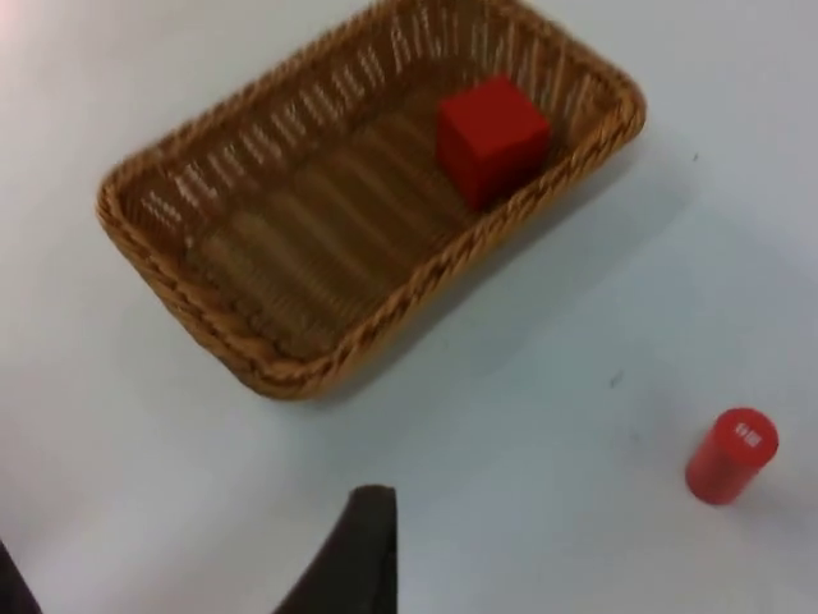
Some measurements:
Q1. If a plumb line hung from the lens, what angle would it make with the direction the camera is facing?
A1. 32 deg

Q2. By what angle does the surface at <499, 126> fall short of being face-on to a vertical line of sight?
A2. 2 deg

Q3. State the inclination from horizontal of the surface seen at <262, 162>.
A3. 64 deg

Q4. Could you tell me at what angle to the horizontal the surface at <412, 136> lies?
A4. 0 deg

